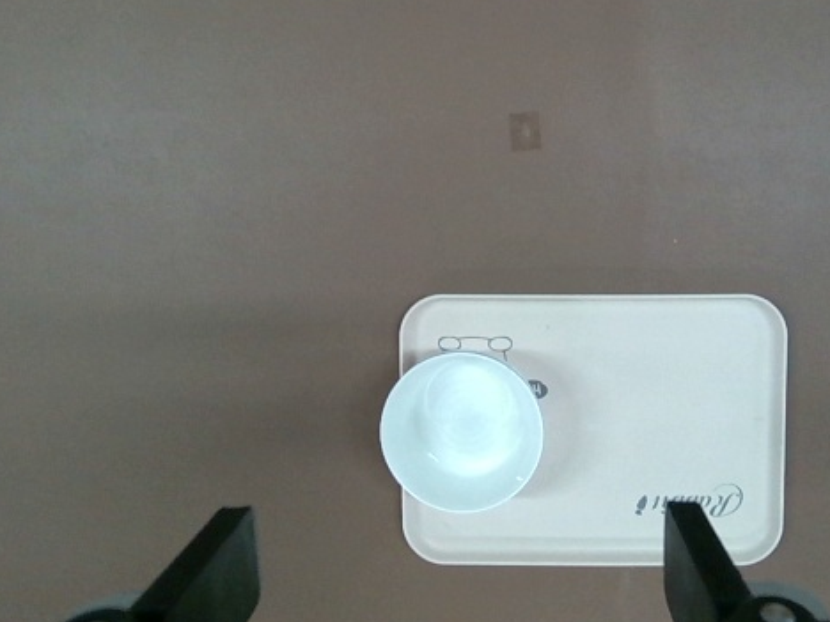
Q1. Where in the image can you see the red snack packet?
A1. red snack packet not visible

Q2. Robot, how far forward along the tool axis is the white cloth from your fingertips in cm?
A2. not visible

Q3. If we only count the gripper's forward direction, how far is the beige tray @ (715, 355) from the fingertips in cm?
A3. 38.2 centimetres

